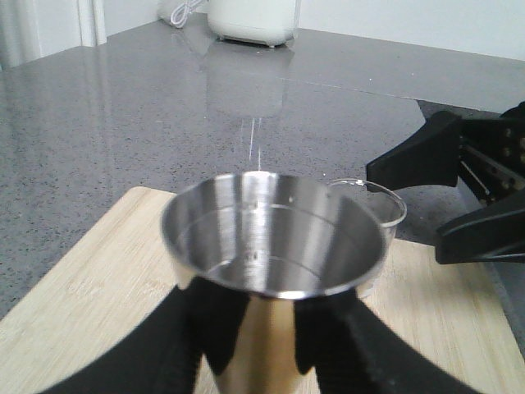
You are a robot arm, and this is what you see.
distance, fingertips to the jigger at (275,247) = 1.6 centimetres
